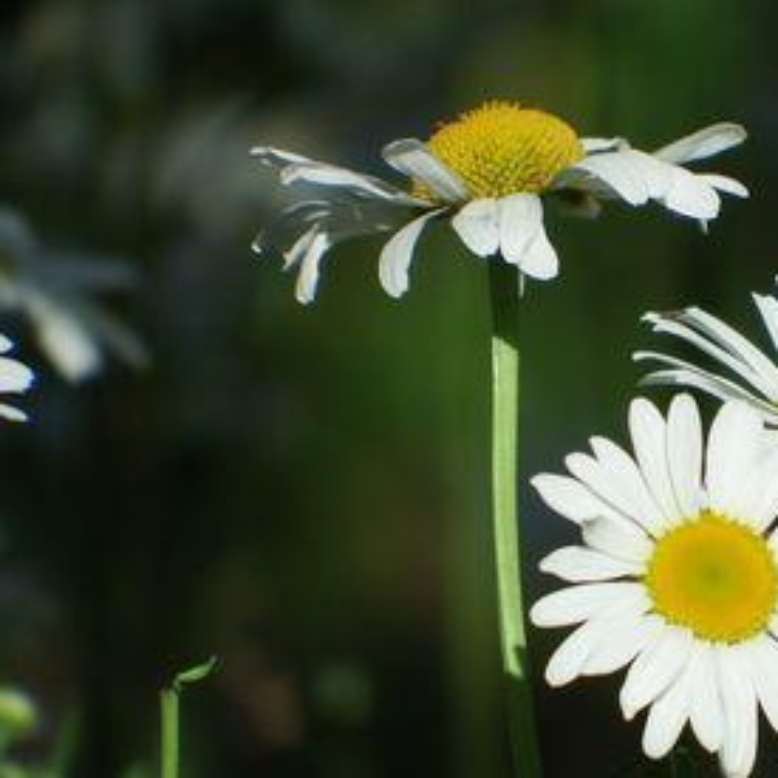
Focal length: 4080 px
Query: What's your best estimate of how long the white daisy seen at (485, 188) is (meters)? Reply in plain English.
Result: Around 0.049 m long.
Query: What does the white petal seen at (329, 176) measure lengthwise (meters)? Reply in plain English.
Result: 0.017 m.
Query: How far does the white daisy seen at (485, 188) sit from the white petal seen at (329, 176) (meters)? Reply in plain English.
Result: My estimate is 0.019 m.
